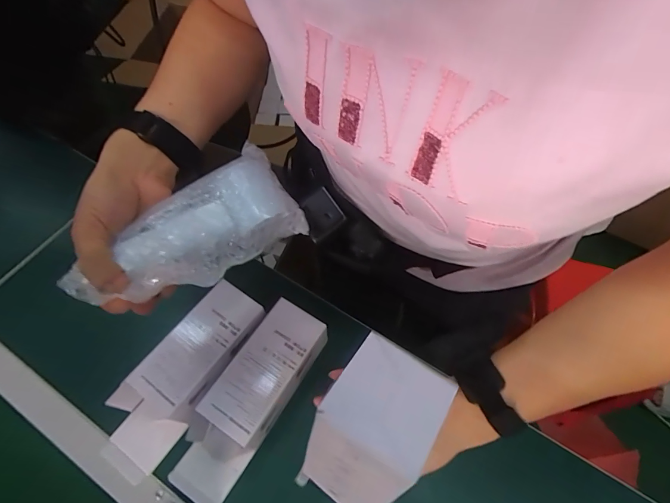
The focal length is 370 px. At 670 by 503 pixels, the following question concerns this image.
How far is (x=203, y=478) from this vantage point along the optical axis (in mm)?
428

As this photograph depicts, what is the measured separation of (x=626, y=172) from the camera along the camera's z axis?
15.3cm

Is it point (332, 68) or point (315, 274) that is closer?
point (332, 68)

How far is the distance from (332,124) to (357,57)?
43mm

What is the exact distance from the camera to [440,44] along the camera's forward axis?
0.543 feet

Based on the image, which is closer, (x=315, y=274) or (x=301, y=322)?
(x=301, y=322)

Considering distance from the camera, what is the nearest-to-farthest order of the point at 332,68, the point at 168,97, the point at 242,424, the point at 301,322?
1. the point at 332,68
2. the point at 168,97
3. the point at 242,424
4. the point at 301,322

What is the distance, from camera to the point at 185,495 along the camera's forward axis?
0.417 meters

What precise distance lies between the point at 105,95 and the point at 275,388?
1346mm

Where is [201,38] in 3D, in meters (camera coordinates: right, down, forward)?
(-0.128, -0.203, 0.353)

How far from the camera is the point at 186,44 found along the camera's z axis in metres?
0.356

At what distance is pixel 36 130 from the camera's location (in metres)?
0.999

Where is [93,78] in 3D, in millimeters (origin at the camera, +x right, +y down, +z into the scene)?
(-801, -572, 1227)

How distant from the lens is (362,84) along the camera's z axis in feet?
0.626

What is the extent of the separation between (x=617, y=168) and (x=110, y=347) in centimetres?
90.4

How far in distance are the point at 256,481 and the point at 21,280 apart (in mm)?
450

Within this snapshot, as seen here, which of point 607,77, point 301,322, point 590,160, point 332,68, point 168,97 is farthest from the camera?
point 301,322

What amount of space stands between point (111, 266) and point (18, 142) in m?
0.923

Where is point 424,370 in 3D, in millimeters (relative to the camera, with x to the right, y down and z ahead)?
(63, 85, 262)

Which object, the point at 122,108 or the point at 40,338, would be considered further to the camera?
the point at 122,108

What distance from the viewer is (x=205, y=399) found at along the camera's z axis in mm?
419

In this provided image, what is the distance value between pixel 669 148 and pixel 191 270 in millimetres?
288

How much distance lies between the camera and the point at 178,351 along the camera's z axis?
1.440ft
